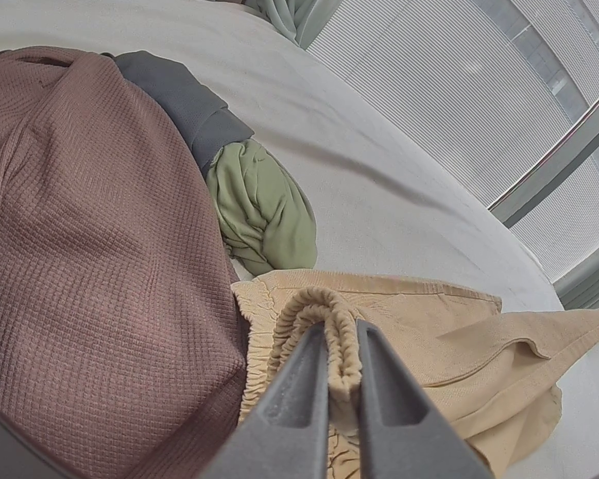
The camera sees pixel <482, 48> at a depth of 30.3 in.
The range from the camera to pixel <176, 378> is 4.2 in.
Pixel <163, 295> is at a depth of 5.1 in.
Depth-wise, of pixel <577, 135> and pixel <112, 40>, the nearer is pixel <112, 40>.
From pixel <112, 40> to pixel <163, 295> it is 13.1 in.
